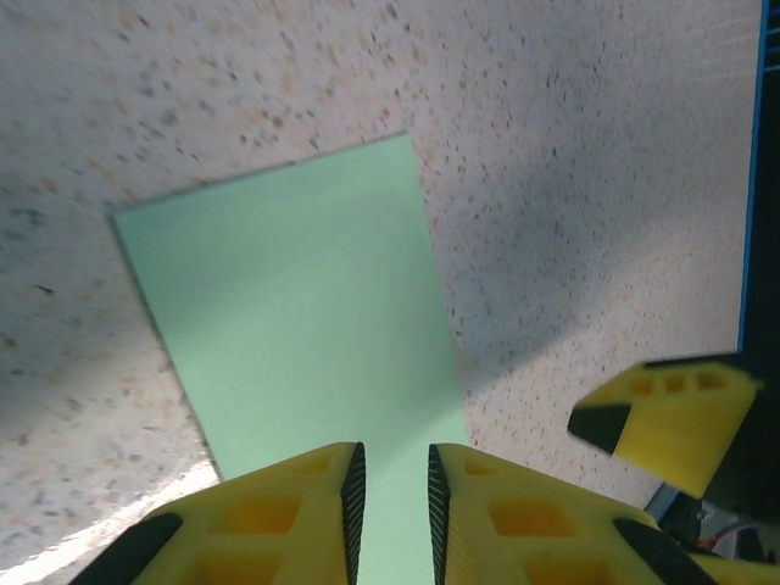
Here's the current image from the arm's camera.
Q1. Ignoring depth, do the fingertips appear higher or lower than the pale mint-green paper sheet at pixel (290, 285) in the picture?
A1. lower

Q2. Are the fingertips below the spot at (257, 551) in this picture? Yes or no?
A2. no

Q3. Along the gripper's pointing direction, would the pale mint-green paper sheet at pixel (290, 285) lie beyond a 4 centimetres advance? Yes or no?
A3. yes

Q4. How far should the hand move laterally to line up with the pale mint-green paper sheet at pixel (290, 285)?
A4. 3.2 centimetres to the left

